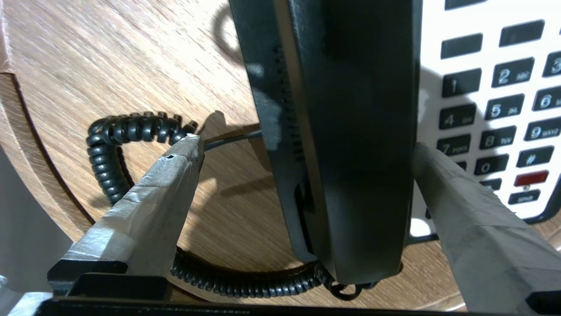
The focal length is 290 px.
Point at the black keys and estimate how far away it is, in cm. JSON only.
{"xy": [504, 114], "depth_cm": 13.4}
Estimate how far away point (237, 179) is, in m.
0.192
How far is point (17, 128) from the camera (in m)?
0.176
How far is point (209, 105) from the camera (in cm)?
17.2
